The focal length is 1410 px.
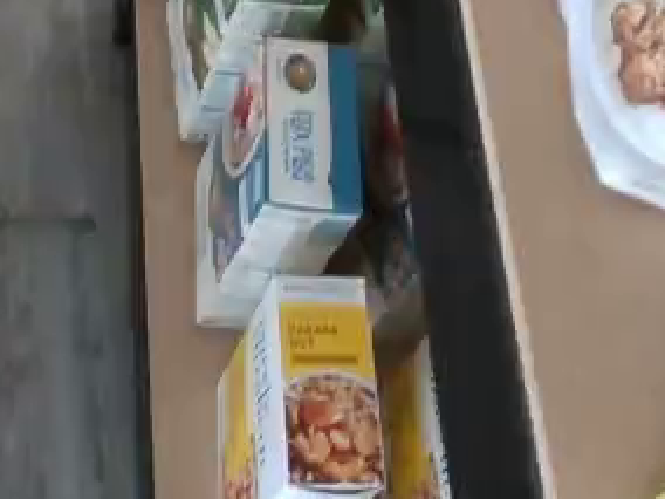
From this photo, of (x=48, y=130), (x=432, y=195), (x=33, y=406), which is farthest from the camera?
(x=48, y=130)

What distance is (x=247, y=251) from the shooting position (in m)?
0.931

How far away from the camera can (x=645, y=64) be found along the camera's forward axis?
359 millimetres

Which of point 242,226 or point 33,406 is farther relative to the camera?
point 33,406

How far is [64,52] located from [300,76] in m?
0.367

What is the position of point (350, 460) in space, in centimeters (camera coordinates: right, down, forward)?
(1.0, 12.1, 81.8)

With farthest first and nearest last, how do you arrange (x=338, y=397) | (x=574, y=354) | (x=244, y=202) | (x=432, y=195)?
(x=244, y=202), (x=338, y=397), (x=432, y=195), (x=574, y=354)

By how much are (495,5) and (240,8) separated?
55.5 centimetres

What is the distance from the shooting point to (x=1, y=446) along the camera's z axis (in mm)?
1049

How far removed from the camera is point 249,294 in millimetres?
993

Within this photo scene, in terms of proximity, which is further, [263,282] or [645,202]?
[263,282]

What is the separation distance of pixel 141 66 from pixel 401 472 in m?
0.399

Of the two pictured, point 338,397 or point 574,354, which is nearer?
point 574,354

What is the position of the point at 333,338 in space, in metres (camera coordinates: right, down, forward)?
(0.001, 0.053, 0.849)

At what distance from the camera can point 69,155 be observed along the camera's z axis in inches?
46.08

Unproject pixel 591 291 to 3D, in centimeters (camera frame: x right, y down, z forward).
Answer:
(6.7, 1.1, 37.0)

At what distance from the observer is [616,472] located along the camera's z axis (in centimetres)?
34.9

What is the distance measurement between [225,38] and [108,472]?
34.0 centimetres

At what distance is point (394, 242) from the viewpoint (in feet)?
3.198

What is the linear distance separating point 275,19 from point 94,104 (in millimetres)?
298

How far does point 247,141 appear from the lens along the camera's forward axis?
0.937m

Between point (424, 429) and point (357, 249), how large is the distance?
0.150 metres

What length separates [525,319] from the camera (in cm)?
36.2
